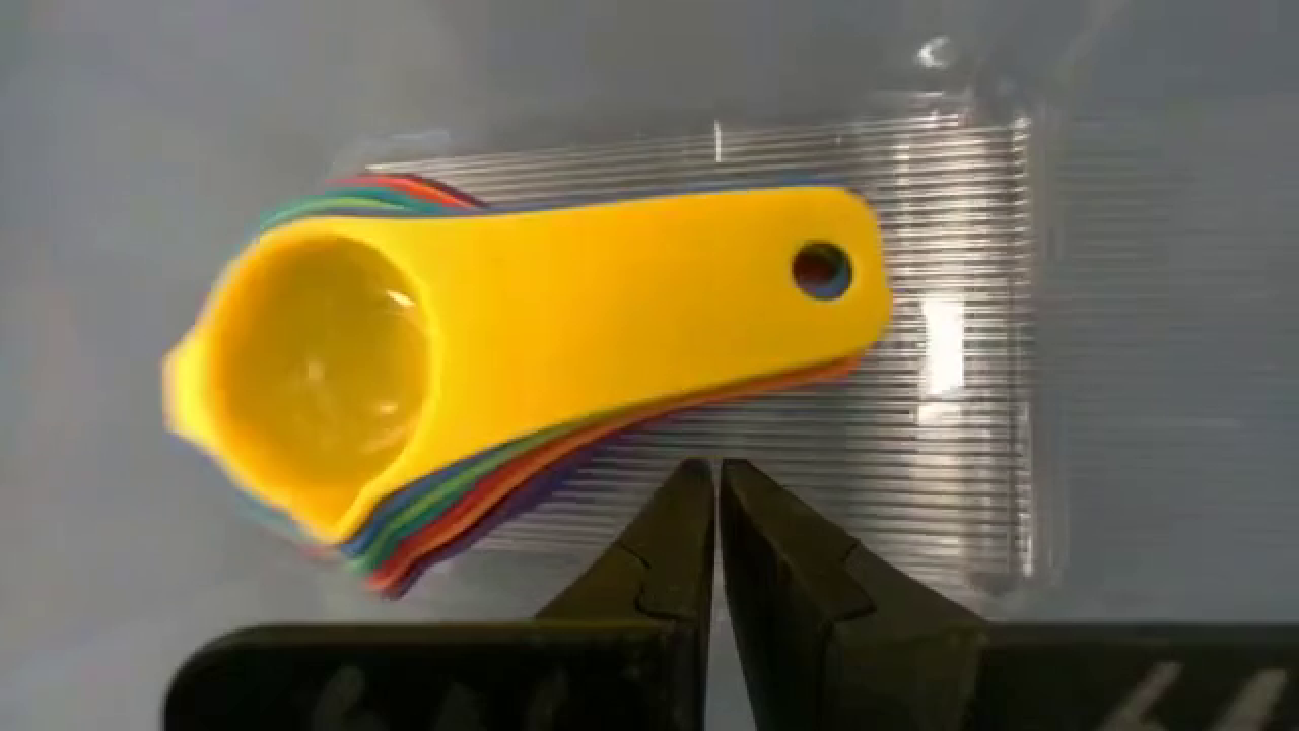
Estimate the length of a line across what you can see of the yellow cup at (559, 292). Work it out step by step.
Physical size ≈ 13.3 cm
Edge pixels: (177, 432), (843, 189)
Apparent size = sqrt((843 - 177)^2 + (432 - 189)^2) = 709 px
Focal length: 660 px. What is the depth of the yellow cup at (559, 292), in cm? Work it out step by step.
Distance from the camera = focal length * physical size / apparent size = 660 * 13.3 / 709 = 12.4 cm
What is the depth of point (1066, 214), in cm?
16.1
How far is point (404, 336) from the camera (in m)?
0.127
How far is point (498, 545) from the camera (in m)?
0.193
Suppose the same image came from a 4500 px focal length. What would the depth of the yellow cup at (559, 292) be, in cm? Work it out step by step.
Distance from the camera = focal length * physical size / apparent size = 4500 * 13.3 / 709 = 84.4 cm
